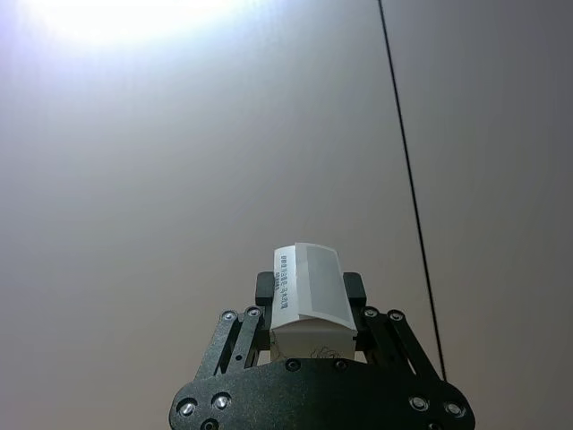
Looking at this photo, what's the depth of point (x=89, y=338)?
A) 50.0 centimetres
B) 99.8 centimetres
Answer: A
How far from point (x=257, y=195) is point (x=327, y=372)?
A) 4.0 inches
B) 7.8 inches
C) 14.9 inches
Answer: C
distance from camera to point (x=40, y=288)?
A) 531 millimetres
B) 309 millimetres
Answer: A
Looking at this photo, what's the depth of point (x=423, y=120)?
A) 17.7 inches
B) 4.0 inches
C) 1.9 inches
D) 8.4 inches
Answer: A
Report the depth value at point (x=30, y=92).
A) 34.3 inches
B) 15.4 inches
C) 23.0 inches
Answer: C
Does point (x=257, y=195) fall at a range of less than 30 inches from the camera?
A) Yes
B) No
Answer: A
